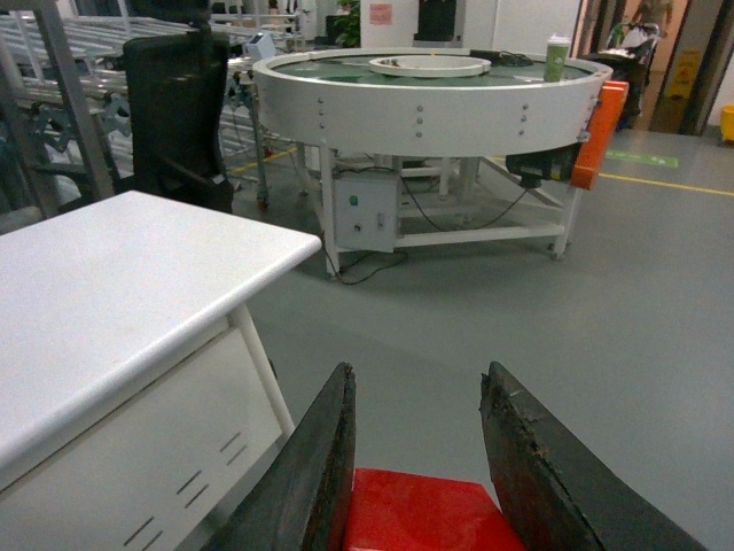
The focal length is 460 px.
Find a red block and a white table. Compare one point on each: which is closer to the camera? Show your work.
Red block: pixel (419, 517), depth ≈ 7.6 cm
White table: pixel (104, 287), depth ≈ 63.3 cm
Depths: 7.6 < 63.3
Answer: red block
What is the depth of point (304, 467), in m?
0.069
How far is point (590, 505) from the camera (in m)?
0.064
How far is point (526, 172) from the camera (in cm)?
204.3
